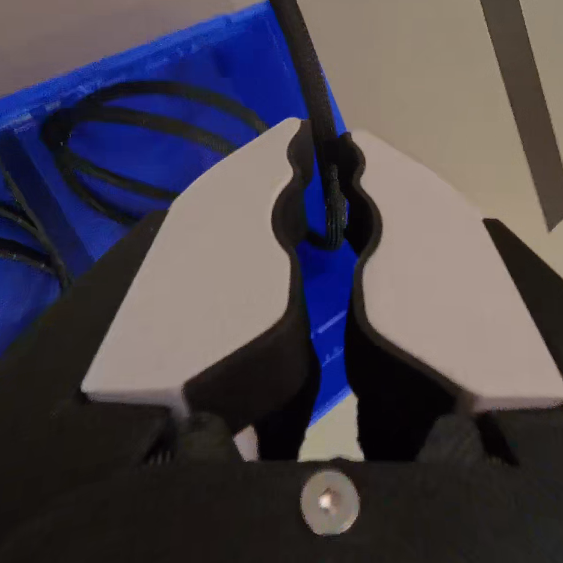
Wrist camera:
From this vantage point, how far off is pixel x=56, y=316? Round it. 8cm.
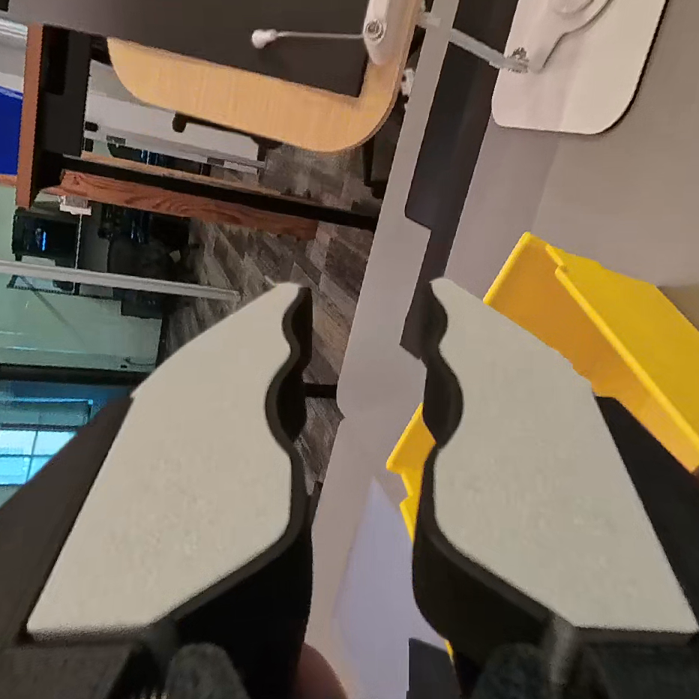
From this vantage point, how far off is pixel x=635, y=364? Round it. 26cm.
